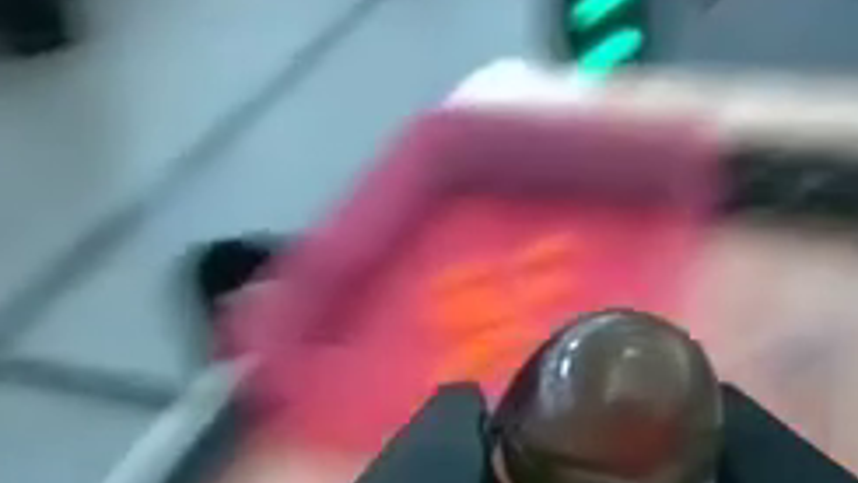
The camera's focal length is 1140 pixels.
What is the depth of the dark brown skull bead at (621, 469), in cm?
8.3
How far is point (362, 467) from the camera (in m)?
0.55
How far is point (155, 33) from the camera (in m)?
3.58
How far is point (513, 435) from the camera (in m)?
0.09
